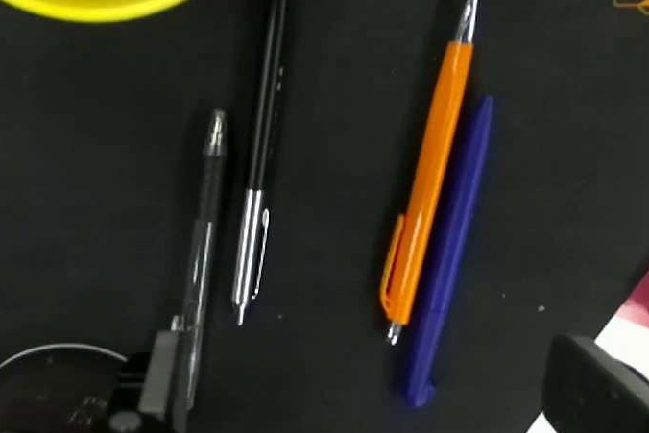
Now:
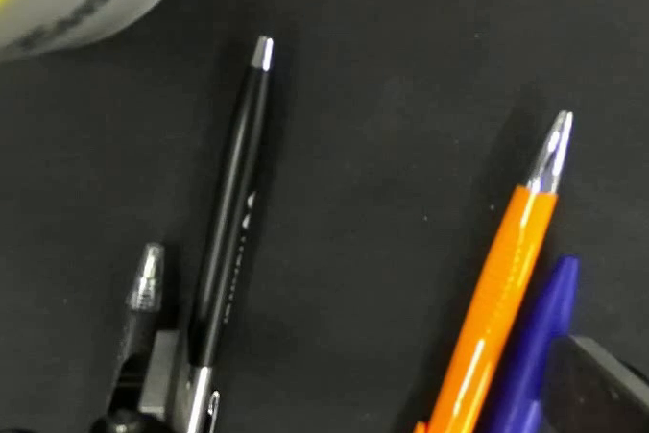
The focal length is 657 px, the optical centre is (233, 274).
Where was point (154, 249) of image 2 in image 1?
[219, 112]
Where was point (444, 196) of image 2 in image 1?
[403, 55]
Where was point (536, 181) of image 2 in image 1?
[459, 37]
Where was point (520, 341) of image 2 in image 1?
[460, 149]
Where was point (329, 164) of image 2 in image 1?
[328, 42]
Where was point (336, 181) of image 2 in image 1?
[333, 53]
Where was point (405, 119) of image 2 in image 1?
[374, 5]
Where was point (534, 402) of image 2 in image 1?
[472, 188]
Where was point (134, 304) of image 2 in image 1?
[208, 153]
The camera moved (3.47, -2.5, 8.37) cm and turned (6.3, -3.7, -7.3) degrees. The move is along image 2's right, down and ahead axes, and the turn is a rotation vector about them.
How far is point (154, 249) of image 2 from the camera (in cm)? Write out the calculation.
In image 1: (219, 112)
Lens distortion: small
Corrected for the turn = (219, 112) rotated by (-6.3, 3.7, 7.3) degrees = (277, 189)
Disparity in x = 277 - 154 = 123 px
Pixels from centre = 277 - 233 = 44 px
Depth = (focal length * move right - pixels from centre * move ahead) / disparity = (657 * 3.47 - 44 * 8.37) / 123 = (2279.79 - 368.28) / 123 = 1911.51 / 123 = 15.5 cm
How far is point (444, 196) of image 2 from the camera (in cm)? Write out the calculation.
In image 1: (403, 55)
Lens distortion: small
Corrected for the turn = (403, 55) rotated by (-6.3, 3.7, 7.3) degrees = (465, 155)
Disparity in y = 155 - 196 = -41 px
Pixels from centre = 155 - 274 = -119 px
Depth = (focal length * move down - pixels from centre * move ahead) / disparity = (657 * (-2.5) - (-119) * 8.37) / (-41) = (-1642.5 - (-996.03)) / (-41) = -646.47 / (-41) = 15.8 cm
